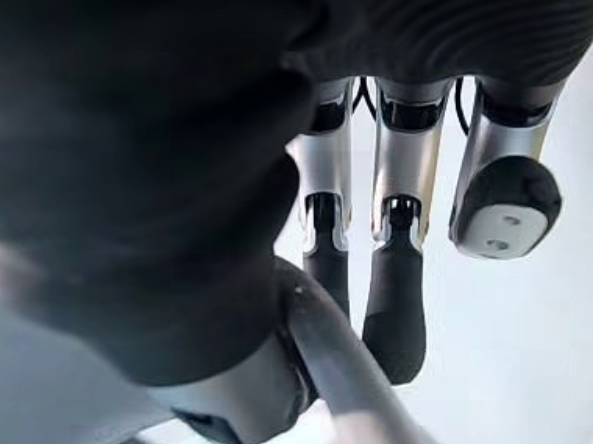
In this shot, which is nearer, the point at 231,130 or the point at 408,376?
the point at 231,130

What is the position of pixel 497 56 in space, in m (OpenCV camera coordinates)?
(0.033, -0.028, 0.076)

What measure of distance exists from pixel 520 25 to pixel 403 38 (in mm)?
17

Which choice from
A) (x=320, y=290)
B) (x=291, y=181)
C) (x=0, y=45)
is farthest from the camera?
(x=320, y=290)

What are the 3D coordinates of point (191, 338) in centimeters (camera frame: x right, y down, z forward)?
(-1.5, 1.7, 7.1)

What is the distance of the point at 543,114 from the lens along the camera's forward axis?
106 mm

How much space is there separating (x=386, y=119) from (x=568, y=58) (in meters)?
0.063

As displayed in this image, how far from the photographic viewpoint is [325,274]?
13.6 cm

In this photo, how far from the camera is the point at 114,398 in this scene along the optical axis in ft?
0.280

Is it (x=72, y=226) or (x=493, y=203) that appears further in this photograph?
(x=493, y=203)

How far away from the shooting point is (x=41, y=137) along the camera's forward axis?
0.051 metres

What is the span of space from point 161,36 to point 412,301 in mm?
105

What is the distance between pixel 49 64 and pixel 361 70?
44 millimetres

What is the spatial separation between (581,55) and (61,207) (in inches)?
3.33

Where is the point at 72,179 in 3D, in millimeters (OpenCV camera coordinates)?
(-23, -4, 53)

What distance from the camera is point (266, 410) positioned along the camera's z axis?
0.276 feet

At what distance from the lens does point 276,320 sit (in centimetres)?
8.5

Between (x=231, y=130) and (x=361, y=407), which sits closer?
(x=231, y=130)

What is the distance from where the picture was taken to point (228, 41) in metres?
0.050

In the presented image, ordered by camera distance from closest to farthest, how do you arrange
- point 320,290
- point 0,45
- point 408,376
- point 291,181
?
point 0,45 → point 291,181 → point 320,290 → point 408,376

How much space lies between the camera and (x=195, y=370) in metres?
0.076

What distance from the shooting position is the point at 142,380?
0.076 metres

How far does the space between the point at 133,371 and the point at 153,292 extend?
0.018m
